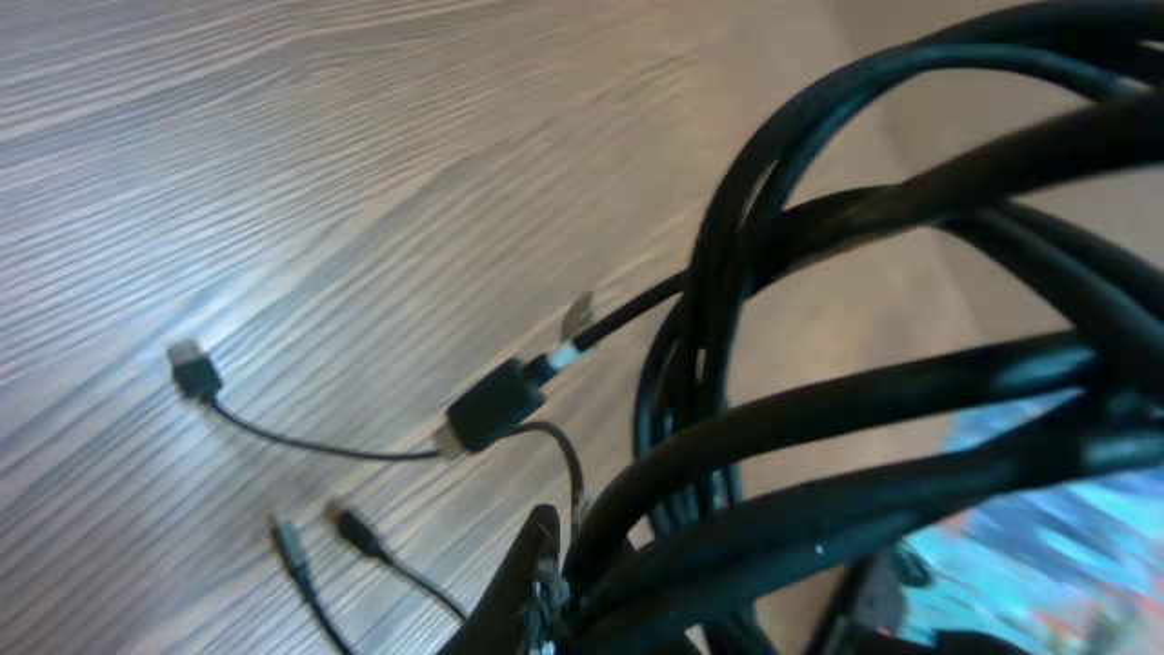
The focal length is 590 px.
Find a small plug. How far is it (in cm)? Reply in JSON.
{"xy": [191, 366], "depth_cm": 28.6}
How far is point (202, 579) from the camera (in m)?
0.274
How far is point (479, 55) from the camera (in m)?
0.416
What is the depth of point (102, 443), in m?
0.262
